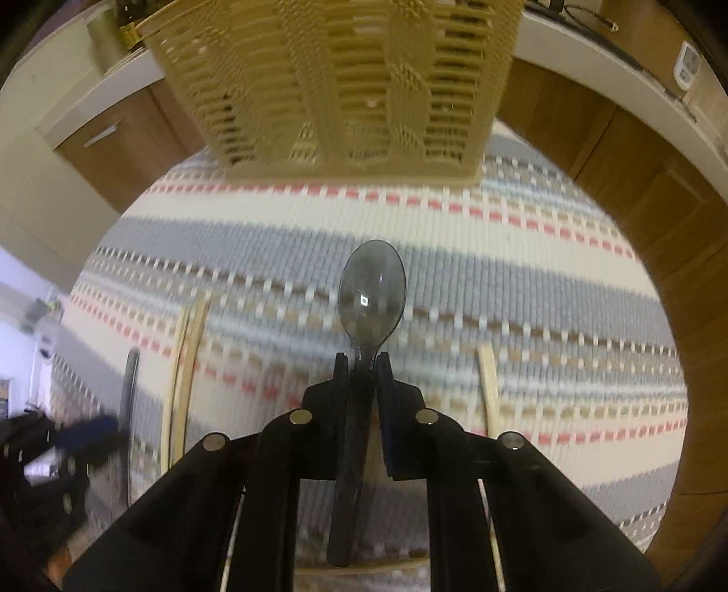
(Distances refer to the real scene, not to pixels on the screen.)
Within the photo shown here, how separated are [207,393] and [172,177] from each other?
7.86 inches

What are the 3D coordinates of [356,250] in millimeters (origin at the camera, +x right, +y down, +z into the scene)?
(-3, -25, 151)

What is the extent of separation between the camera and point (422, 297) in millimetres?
141

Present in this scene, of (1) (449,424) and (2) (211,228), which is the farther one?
(2) (211,228)

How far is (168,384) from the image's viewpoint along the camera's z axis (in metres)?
0.14

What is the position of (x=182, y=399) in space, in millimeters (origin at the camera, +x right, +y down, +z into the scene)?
(-104, 60, 130)

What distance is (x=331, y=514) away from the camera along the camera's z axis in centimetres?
10.6

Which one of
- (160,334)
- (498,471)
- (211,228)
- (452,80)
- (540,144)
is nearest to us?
(498,471)

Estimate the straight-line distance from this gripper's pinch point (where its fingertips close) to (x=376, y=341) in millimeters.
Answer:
17

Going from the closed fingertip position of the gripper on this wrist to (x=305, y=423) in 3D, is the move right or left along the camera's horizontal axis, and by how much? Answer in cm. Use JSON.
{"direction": "left", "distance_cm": 1.8}

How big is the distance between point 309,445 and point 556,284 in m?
0.15

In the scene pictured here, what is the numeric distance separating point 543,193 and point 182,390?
26.6 centimetres

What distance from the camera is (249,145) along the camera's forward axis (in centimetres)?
14.7

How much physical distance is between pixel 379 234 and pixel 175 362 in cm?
14.5

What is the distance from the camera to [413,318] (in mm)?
138

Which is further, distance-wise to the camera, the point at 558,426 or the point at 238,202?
the point at 238,202

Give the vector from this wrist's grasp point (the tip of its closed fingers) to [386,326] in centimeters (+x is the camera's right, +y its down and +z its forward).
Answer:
(1.1, -2.2, 0.5)

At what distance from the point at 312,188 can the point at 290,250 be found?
1.89 inches

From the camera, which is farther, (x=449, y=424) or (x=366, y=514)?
(x=366, y=514)

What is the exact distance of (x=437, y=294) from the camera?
14.1 centimetres

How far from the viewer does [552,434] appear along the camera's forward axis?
108mm

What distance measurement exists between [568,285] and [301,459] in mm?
164

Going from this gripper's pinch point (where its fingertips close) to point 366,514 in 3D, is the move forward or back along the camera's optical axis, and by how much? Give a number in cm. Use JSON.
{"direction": "back", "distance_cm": 2.4}

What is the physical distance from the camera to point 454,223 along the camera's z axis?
155mm

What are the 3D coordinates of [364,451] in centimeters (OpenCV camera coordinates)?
(0.1, 7.1, 11.5)

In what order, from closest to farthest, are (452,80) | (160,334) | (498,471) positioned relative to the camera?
(498,471), (452,80), (160,334)

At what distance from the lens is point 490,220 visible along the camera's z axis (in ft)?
0.50
